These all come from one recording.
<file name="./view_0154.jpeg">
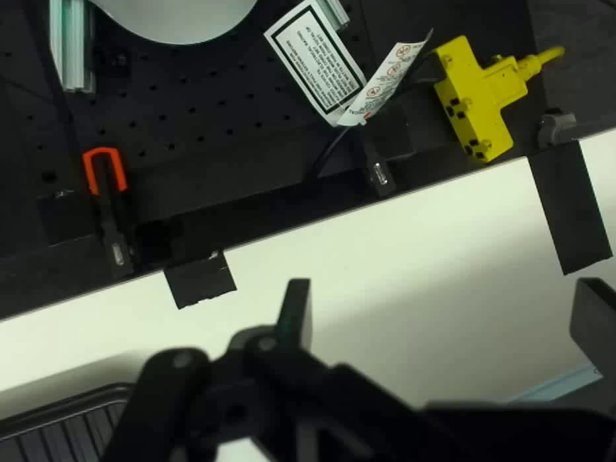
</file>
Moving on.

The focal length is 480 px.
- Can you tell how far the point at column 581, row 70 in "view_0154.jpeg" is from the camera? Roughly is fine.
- The point at column 581, row 70 in "view_0154.jpeg" is at a depth of 105 centimeters.
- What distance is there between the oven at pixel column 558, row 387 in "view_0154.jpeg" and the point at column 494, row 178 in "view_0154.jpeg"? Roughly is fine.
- As the crow flies, the oven at pixel column 558, row 387 in "view_0154.jpeg" to the point at column 494, row 178 in "view_0154.jpeg" is 18 centimeters.
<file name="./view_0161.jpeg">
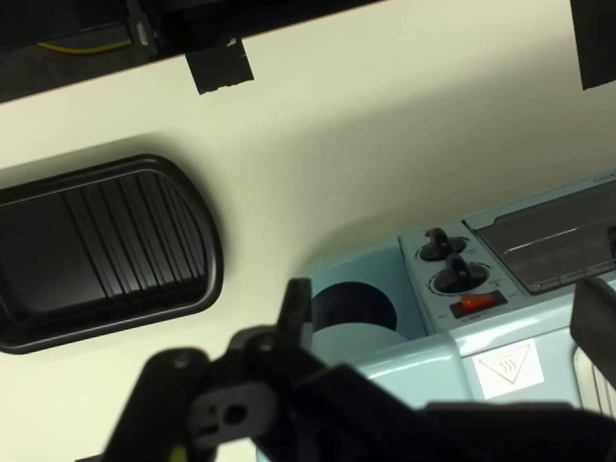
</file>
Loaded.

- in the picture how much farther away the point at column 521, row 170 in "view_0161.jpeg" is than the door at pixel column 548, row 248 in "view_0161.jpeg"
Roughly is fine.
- Depth-wise, the point at column 521, row 170 in "view_0161.jpeg" exceeds the door at pixel column 548, row 248 in "view_0161.jpeg" by 12 centimeters.
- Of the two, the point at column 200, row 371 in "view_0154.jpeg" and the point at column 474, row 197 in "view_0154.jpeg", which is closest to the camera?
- Checking the point at column 200, row 371 in "view_0154.jpeg" against the point at column 474, row 197 in "view_0154.jpeg", the one with less depth is the point at column 200, row 371 in "view_0154.jpeg".
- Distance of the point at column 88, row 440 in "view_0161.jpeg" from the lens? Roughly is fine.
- The photo places the point at column 88, row 440 in "view_0161.jpeg" at a depth of 55 centimeters.
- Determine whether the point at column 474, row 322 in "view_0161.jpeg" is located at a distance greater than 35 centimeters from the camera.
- no
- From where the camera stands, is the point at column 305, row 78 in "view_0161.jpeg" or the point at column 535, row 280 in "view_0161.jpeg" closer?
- From the camera's viewpoint, the closer of the point at column 305, row 78 in "view_0161.jpeg" and the point at column 535, row 280 in "view_0161.jpeg" is the point at column 535, row 280 in "view_0161.jpeg".
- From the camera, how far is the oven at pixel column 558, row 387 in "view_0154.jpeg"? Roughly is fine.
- The z-distance from the camera to the oven at pixel column 558, row 387 in "view_0154.jpeg" is 39 centimeters.
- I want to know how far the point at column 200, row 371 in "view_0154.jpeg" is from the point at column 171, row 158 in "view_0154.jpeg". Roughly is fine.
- The estimated distance from the point at column 171, row 158 in "view_0154.jpeg" to the point at column 200, row 371 in "view_0154.jpeg" is 36 centimeters.
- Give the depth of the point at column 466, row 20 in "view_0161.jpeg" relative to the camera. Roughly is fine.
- Relative to the camera, the point at column 466, row 20 in "view_0161.jpeg" sits at a depth of 40 centimeters.
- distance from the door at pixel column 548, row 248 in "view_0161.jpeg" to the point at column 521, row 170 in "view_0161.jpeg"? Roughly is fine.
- Measured in 3D, the distance from the door at pixel column 548, row 248 in "view_0161.jpeg" to the point at column 521, row 170 in "view_0161.jpeg" is 15 centimeters.
